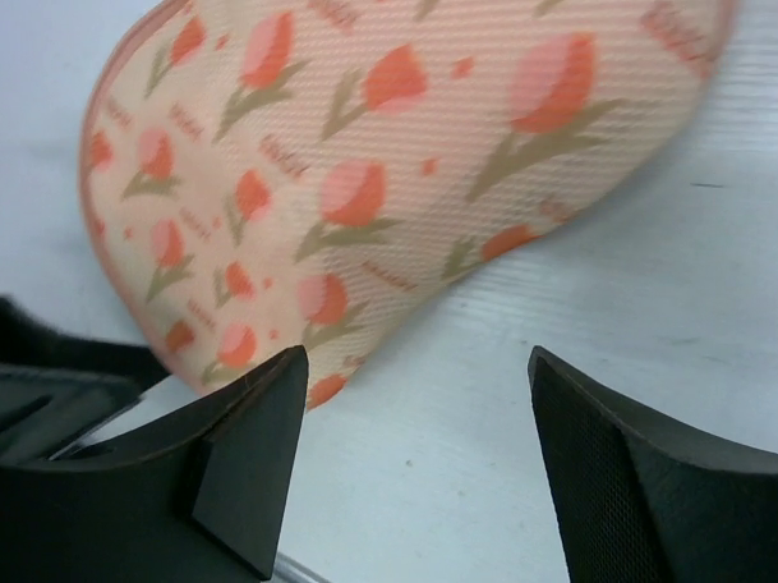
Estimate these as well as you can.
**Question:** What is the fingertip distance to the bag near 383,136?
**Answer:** Something like 2.9 inches.

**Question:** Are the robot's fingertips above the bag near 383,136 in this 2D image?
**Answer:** No.

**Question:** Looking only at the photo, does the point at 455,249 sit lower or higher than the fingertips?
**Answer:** The point at 455,249 is higher in the photo.

